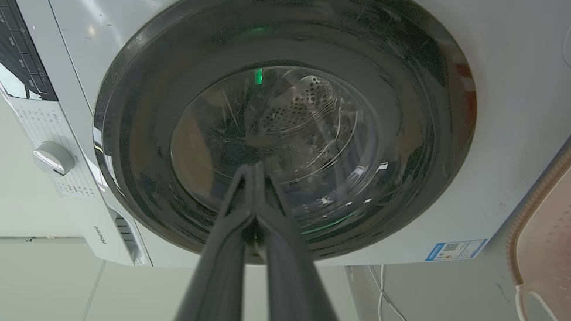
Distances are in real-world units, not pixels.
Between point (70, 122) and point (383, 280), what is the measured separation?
46.76 inches

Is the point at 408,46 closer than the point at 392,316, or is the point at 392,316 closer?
the point at 408,46

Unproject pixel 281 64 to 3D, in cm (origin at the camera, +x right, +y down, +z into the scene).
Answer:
(-0.5, -10.3, 31.1)

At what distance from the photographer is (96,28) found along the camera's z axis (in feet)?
0.947

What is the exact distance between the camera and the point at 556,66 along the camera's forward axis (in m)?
0.393

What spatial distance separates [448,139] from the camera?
0.387 m

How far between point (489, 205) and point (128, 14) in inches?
25.14

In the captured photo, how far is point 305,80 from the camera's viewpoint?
1.269ft

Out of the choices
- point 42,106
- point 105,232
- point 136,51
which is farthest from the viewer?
point 105,232

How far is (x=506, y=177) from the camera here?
513 millimetres

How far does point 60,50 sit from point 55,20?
33 mm

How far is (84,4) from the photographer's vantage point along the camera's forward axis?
0.898 ft

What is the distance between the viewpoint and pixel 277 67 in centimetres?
31.3

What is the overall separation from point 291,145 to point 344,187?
115 mm

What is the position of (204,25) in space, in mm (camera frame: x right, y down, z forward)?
(-76, -126, 260)

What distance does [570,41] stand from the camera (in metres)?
0.374

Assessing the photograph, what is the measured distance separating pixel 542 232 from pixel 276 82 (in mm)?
428

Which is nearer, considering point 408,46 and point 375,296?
point 408,46

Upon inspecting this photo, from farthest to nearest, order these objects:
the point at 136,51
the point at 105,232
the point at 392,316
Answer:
the point at 392,316 > the point at 105,232 > the point at 136,51

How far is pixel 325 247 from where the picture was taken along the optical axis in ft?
1.741

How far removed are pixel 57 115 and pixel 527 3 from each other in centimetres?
58.6

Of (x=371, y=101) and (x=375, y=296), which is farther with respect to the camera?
(x=375, y=296)

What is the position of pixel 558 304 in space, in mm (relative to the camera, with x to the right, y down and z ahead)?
(373, 197, 420)
